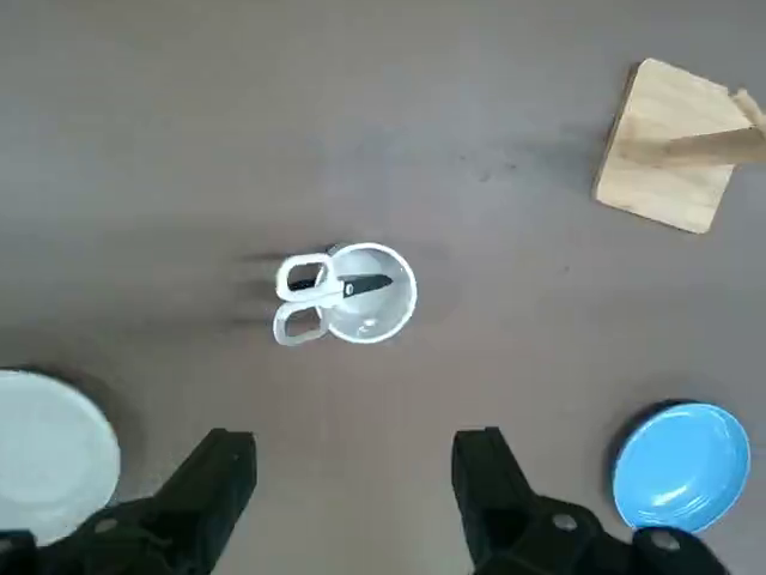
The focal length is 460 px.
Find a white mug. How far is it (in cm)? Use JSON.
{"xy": [365, 318], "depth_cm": 48.3}
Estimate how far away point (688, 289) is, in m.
0.58
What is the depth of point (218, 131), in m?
0.46
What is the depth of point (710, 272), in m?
0.58
